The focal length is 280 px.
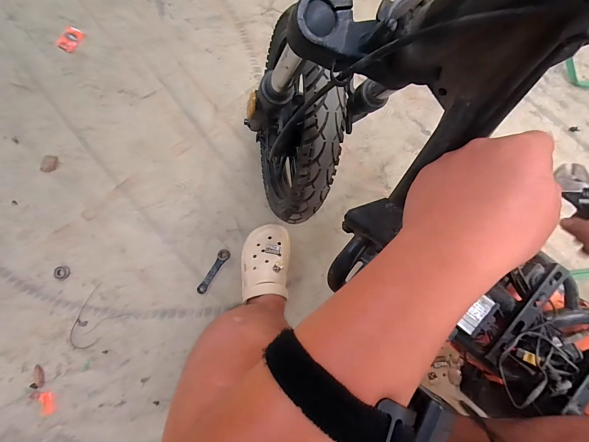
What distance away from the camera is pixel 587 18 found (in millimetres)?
114

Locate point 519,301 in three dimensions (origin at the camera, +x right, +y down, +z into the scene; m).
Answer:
(0.379, 0.135, 0.474)

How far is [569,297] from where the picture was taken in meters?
0.476

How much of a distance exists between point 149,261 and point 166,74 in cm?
50.0

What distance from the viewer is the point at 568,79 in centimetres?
78.6

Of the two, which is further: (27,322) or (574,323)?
(27,322)

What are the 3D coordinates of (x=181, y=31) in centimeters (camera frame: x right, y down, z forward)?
(-31.6, -52.8, 78.6)

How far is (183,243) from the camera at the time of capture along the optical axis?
719mm

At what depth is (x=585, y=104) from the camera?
2.553 feet

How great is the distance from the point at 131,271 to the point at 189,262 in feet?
0.502

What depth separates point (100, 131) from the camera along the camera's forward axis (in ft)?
2.460

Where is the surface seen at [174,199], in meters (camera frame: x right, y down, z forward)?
(-0.318, -0.056, 0.745)

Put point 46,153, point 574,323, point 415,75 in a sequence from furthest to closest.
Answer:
point 46,153
point 574,323
point 415,75

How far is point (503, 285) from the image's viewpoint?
503mm

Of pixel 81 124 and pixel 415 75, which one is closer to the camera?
pixel 415 75

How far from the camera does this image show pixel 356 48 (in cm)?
22.0

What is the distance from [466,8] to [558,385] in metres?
0.547

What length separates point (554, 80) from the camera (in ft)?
2.609

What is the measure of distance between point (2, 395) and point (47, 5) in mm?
996

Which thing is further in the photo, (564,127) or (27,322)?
(564,127)

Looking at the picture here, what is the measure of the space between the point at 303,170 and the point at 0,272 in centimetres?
84.1

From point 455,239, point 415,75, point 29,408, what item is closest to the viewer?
point 455,239

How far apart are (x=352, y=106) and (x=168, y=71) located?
1.935ft
